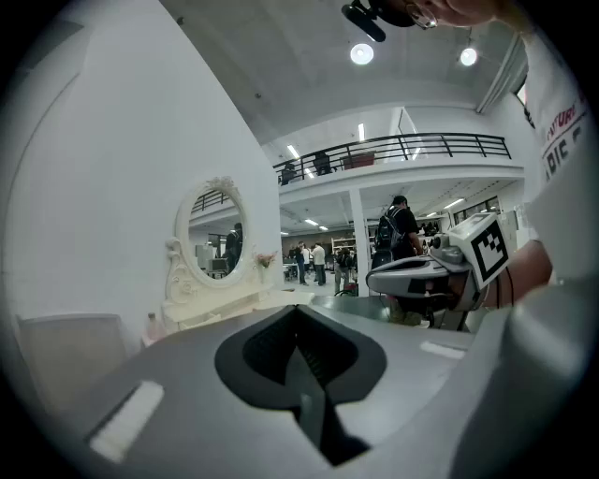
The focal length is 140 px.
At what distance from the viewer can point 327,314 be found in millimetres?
86

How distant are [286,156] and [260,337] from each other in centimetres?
585.6

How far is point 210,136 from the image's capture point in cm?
74.9

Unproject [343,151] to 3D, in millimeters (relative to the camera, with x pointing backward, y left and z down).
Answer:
(-3475, -1320, -2426)

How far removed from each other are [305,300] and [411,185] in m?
3.67

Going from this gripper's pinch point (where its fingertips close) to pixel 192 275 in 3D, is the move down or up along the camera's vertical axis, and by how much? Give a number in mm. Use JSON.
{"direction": "down", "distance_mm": 137}

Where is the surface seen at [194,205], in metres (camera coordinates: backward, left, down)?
(-0.663, 0.559, -0.177)

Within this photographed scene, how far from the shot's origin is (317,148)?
4.56 m

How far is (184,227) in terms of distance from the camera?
0.58 m

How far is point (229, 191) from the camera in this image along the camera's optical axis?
2.860 ft

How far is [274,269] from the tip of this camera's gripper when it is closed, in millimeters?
1260

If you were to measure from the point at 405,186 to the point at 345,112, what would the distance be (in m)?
2.65

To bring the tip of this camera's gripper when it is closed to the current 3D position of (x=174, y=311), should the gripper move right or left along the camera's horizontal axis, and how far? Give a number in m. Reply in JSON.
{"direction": "left", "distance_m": 0.550}

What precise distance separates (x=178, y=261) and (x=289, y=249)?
5589 millimetres

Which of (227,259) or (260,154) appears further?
(260,154)

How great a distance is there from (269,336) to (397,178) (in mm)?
3723

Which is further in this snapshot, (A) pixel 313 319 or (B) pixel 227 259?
(B) pixel 227 259

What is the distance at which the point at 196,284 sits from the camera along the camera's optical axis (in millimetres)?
614

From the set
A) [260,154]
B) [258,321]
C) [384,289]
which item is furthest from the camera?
[260,154]

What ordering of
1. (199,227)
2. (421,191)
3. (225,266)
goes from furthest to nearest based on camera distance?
(421,191)
(225,266)
(199,227)

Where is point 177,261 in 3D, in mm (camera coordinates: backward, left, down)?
(-540, 556, 111)

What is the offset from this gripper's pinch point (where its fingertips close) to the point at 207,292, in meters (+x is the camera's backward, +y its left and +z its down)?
(-0.557, 0.494, 0.245)

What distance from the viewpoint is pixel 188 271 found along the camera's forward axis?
23.04 inches

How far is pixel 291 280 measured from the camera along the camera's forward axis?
576.3 cm

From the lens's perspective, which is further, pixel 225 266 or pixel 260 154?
pixel 260 154

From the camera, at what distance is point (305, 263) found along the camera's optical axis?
5783 millimetres

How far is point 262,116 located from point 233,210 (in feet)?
13.24
